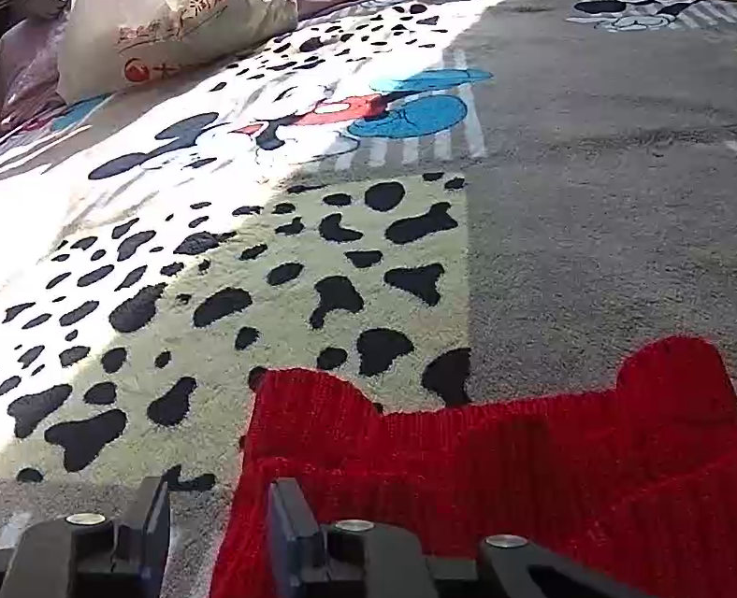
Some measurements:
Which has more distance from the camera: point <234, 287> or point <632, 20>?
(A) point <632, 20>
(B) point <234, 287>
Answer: A
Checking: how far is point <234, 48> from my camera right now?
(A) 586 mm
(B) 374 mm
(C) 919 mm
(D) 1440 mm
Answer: C
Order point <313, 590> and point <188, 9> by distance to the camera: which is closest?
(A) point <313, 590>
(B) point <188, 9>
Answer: A
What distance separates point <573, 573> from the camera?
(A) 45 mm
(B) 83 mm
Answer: B
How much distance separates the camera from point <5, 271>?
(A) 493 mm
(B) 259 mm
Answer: A
